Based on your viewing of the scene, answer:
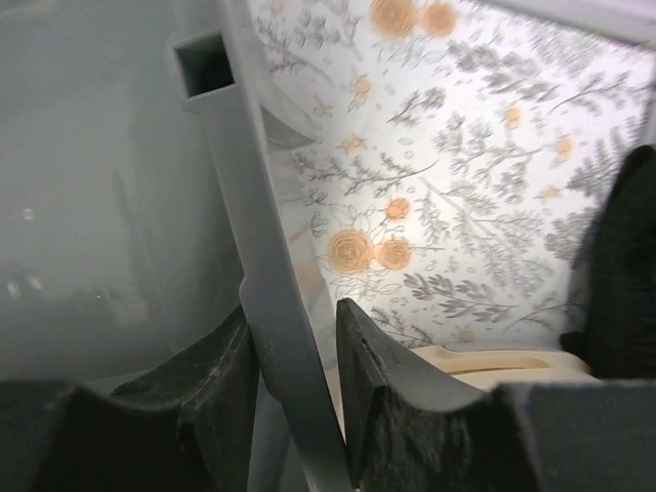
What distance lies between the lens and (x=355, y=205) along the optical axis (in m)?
0.382

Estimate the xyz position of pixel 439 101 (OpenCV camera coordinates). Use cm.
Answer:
(9.5, -12.4, 38.8)

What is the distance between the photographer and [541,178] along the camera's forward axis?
0.412m

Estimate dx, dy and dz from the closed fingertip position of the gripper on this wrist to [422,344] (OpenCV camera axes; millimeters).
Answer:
(95, 69, 256)

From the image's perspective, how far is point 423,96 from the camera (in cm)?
38.5

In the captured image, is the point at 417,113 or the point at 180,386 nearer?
the point at 180,386

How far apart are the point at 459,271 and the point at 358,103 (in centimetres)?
17.3

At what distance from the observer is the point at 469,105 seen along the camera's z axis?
39.3 cm

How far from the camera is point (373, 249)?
1.274ft

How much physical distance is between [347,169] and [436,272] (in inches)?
4.75

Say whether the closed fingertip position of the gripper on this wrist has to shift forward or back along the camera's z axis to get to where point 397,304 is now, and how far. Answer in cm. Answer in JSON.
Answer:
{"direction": "forward", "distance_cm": 24.8}

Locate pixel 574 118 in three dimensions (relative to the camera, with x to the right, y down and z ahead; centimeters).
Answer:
(22.2, -11.5, 41.4)

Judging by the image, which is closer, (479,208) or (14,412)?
(14,412)

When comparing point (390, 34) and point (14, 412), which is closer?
point (14, 412)

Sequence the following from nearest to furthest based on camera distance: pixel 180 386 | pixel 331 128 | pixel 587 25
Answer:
pixel 180 386 → pixel 331 128 → pixel 587 25

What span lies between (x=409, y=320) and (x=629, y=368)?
0.186 metres

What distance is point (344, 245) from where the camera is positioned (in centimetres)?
38.3

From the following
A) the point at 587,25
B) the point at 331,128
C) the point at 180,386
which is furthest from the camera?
the point at 587,25

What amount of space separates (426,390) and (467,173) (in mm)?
353

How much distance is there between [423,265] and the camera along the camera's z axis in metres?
0.398

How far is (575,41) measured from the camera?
0.407 meters

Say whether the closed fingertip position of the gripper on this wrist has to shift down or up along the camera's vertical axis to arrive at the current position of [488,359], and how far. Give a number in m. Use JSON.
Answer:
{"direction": "down", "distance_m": 0.074}

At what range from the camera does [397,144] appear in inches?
15.12

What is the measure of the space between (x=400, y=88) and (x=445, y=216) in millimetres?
117

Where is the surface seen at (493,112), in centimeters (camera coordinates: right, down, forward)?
(14.4, -11.7, 39.8)

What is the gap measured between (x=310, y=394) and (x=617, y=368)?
14.60 inches

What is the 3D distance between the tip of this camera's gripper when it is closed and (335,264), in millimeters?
235
